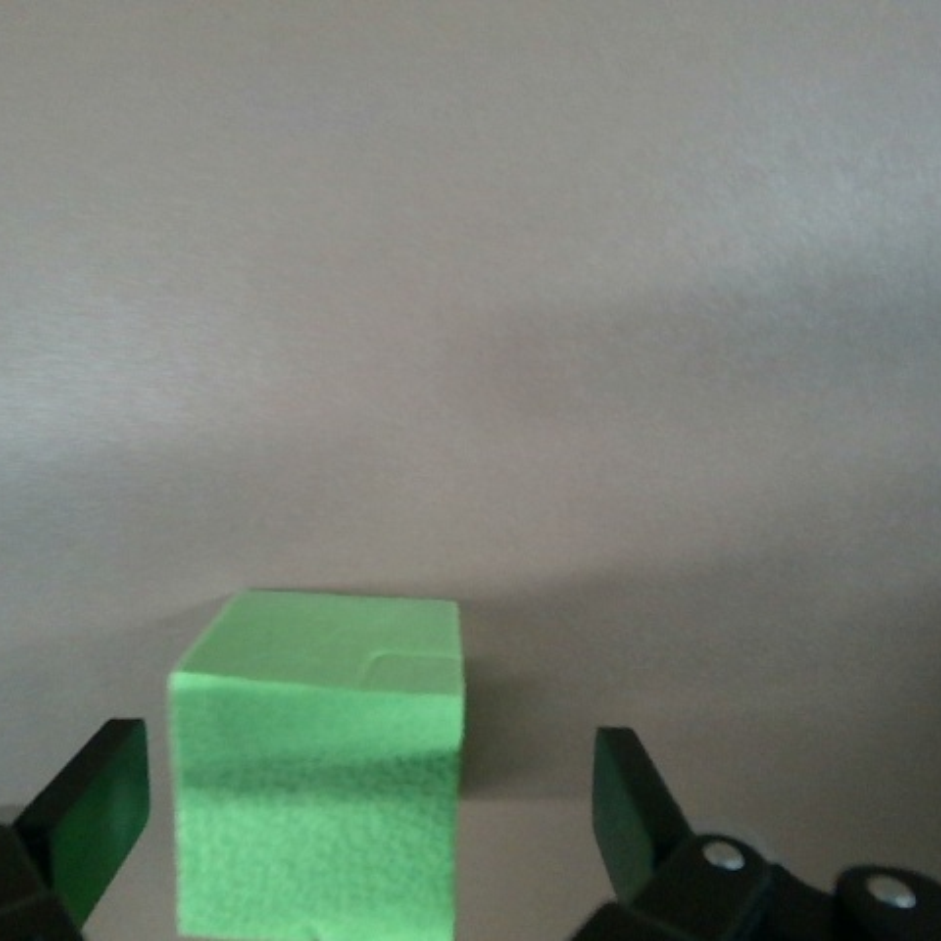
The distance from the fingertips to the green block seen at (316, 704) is 1 inch.
